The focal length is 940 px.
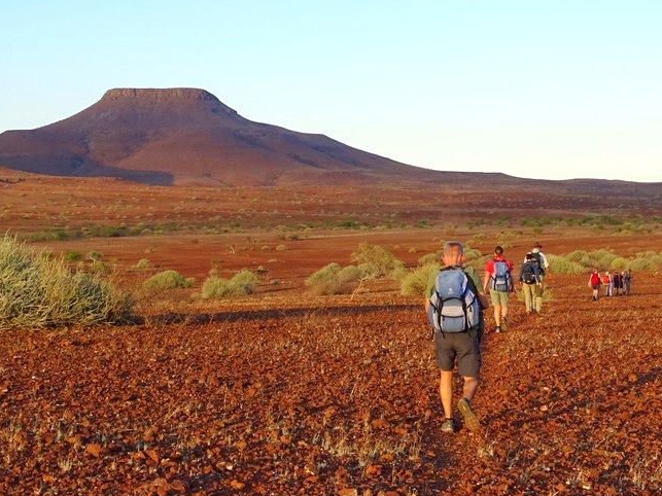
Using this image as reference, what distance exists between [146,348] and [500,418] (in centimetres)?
469

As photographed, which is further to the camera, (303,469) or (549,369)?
(549,369)

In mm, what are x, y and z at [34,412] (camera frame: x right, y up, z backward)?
(-2477, -1372, -7860)

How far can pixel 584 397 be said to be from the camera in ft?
30.3

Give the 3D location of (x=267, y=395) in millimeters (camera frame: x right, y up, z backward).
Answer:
(-604, -1398, -8889)

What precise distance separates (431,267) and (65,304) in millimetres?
13720

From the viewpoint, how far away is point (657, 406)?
8915 millimetres

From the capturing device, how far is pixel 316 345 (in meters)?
12.1

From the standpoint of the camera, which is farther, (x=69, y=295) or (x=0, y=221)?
(x=0, y=221)

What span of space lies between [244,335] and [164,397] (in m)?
4.16

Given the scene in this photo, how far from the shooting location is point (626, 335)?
13.6 meters

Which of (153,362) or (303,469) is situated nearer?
(303,469)

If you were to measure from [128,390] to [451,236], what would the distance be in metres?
52.7

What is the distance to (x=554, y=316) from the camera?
55.3 feet

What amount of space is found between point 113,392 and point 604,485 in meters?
4.55

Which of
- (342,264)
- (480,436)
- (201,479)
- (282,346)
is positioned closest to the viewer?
(201,479)

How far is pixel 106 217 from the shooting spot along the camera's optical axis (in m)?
77.9

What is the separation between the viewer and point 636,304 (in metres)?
19.6

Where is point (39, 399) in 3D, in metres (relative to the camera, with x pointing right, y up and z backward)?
(-2.58, -1.34, -8.33)

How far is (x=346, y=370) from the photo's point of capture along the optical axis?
34.0ft

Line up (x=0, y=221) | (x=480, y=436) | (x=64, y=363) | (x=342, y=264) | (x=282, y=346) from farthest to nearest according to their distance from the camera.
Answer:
1. (x=0, y=221)
2. (x=342, y=264)
3. (x=282, y=346)
4. (x=64, y=363)
5. (x=480, y=436)

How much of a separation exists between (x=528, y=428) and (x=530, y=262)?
29.2ft

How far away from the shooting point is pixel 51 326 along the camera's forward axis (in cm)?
1264
